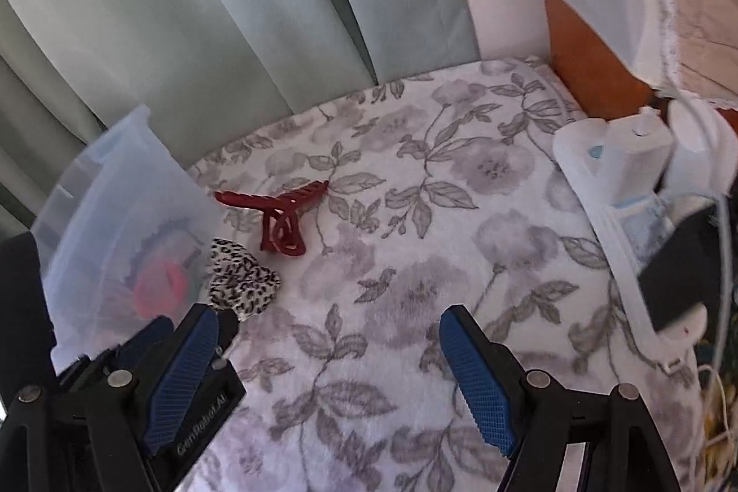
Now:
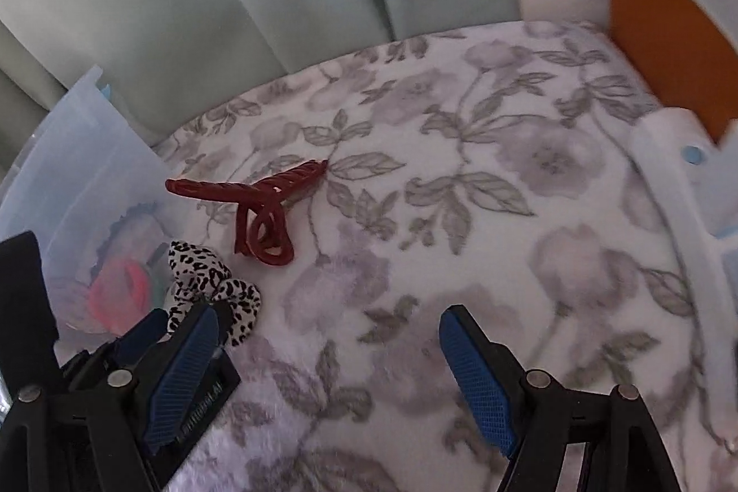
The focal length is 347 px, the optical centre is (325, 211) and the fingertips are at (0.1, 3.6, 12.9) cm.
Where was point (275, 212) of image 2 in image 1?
[291, 218]
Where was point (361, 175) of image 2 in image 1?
[353, 189]
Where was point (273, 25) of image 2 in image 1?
[282, 73]
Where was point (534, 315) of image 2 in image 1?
[477, 274]
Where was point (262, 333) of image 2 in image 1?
[283, 306]
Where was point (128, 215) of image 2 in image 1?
[160, 231]
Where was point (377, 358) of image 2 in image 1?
[368, 312]
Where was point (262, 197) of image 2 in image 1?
[283, 206]
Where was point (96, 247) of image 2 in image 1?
[130, 258]
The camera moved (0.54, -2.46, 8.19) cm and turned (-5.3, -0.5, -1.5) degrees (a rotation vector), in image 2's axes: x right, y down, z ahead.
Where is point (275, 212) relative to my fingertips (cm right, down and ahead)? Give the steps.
Match in image 1: (291, 218)
Lens distortion: small
With the camera's turn undone = (291, 218) rotated by (5.3, 0.5, 1.5) degrees = (294, 185)
Parallax in y = 185 - 212 = -27 px
Pixels from centre = 185 - 211 = -26 px
Depth = (focal length * move down - pixels from centre * move ahead) / parallax = (347 * (-2.46) - (-26) * 8.19) / (-27) = (-853.62 - (-212.94)) / (-27) = -640.68 / (-27) = 23.7 cm
Right of the camera = (x - centre x) * depth / focal length = (275 - 325) * 23.7 / 347 = -3.4 cm
Down from the camera = (y - centre y) * depth / focal length = (212 - 211) * 23.7 / 347 = 0.1 cm
From the fingertips = (right, down, depth) - fingertips = (-3.4, 0.1, 23.7) - (0.1, 3.6, 12.9) = (-3.5, -3.5, 10.8) cm
Between the fingers? no
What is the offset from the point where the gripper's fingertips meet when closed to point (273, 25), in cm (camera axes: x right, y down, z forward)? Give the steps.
Match in image 1: (282, 73)
Lens distortion: too large to triangulate
Estimated depth ≈ 27.9 cm
Right of the camera ≈ -4.6 cm
Down from the camera ≈ -16.9 cm
From the fingertips = (right, down, depth) - fingertips = (-4.6, -16.9, 27.9) - (0.1, 3.6, 12.9) = (-4.7, -20.5, 15.0) cm
Between the fingers? no
